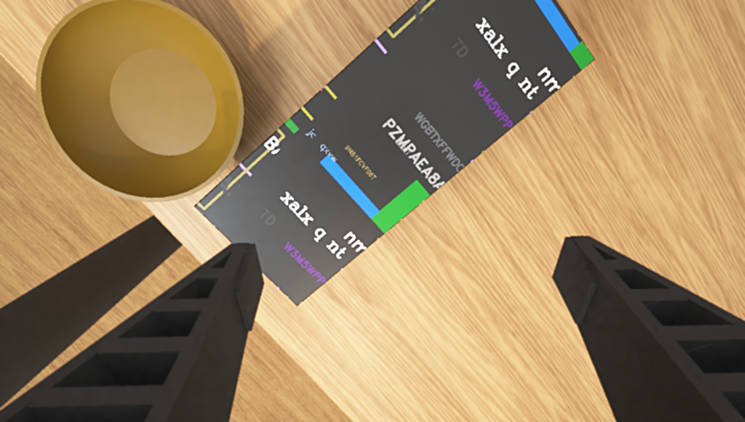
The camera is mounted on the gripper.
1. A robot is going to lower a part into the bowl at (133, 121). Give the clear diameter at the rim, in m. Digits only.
0.128
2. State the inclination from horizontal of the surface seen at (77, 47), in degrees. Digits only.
55
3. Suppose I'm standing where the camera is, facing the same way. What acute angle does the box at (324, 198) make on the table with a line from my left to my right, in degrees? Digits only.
41
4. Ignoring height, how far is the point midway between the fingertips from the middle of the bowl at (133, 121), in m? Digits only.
0.160
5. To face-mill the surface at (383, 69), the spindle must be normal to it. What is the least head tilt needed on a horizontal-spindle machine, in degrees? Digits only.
90
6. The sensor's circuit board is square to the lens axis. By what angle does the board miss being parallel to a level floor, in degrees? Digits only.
16
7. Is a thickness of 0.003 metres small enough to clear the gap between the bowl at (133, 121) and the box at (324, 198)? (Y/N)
Y
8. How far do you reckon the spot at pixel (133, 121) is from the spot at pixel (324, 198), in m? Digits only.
0.178
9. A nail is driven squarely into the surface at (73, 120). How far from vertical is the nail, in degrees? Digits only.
54
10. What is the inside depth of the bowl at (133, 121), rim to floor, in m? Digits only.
0.034
